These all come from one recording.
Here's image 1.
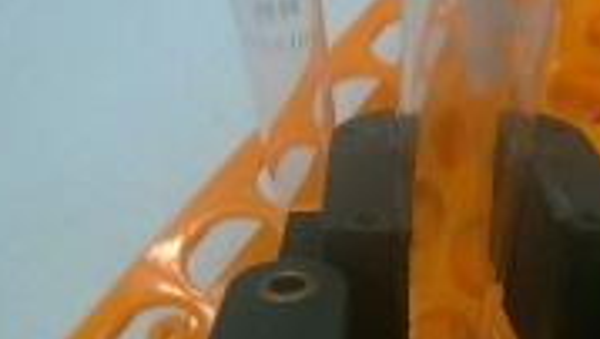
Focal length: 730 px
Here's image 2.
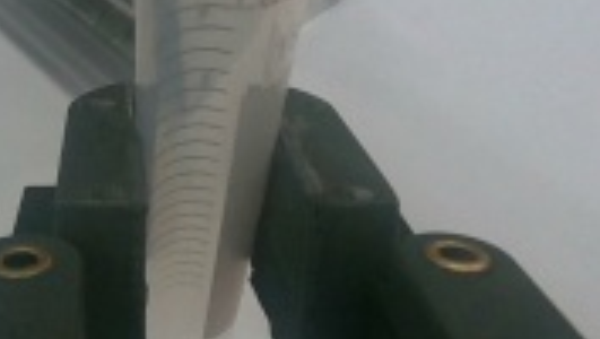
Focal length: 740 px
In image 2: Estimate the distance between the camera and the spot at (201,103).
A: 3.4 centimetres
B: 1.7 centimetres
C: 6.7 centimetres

C

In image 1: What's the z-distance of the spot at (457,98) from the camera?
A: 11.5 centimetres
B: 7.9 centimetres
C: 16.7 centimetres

B

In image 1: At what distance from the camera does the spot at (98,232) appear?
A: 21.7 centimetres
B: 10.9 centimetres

A

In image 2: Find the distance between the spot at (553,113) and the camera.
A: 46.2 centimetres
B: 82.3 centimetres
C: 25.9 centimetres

C

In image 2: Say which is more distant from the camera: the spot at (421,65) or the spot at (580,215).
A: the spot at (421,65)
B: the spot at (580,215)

A

